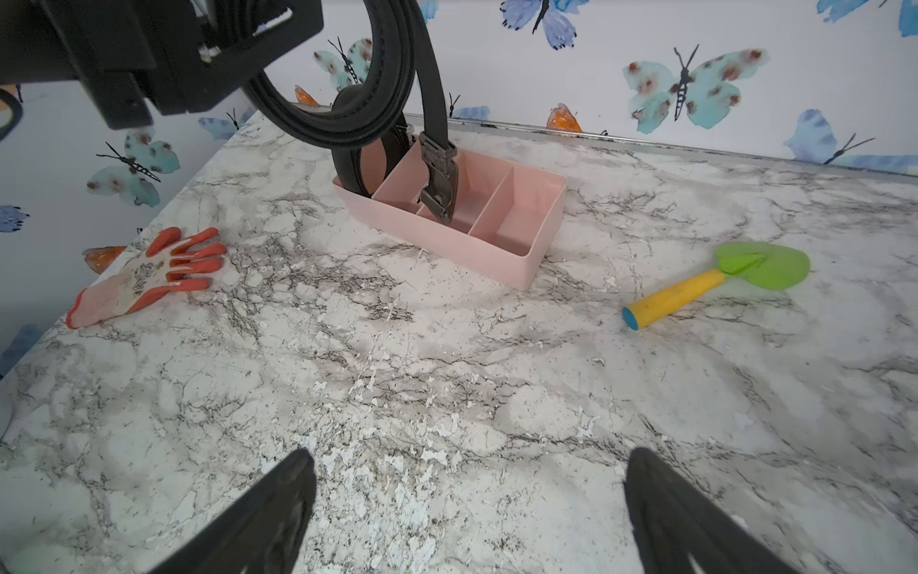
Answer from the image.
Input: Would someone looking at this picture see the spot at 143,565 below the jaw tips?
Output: Yes.
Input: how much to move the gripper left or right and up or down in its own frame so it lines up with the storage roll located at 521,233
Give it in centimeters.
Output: 7.7 centimeters to the right, 4.5 centimeters down.
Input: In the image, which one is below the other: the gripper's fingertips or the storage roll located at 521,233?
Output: The gripper's fingertips.
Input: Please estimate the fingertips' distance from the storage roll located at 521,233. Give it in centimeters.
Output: 35.8 centimeters.
